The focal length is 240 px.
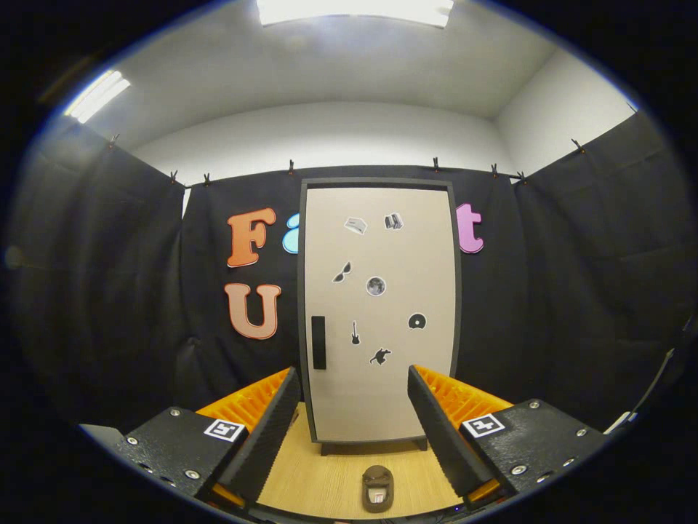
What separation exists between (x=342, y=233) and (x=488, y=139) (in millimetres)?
2211

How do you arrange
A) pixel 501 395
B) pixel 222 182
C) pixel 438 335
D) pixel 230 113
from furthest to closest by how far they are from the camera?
pixel 230 113
pixel 222 182
pixel 501 395
pixel 438 335

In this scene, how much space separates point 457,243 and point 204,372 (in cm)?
136.7

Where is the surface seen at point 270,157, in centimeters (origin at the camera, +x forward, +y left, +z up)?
(164.6, 61.8, 95.0)

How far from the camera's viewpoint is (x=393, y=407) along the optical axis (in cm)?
48.7

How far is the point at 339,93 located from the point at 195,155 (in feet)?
4.896

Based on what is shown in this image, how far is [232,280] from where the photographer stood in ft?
3.715

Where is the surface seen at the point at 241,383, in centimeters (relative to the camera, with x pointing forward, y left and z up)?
(104.9, 59.6, -75.7)

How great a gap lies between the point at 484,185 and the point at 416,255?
1.062m

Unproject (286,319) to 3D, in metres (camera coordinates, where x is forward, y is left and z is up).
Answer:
(1.079, 0.298, -0.314)

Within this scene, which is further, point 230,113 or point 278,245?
point 230,113

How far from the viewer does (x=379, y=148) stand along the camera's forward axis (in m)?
1.664

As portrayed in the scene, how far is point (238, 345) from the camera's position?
1.072 metres

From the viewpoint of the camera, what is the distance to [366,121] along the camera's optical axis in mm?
1716

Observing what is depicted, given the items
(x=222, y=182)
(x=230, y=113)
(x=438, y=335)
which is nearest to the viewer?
(x=438, y=335)

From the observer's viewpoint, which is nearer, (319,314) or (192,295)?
(319,314)

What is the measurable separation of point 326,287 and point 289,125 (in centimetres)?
190.9

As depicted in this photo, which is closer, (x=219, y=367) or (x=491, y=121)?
(x=219, y=367)

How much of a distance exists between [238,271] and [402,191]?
3.113 feet

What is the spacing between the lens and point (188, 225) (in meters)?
1.162

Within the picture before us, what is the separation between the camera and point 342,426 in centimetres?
48.8

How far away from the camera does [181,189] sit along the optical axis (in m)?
1.153

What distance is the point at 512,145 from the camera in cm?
158.3
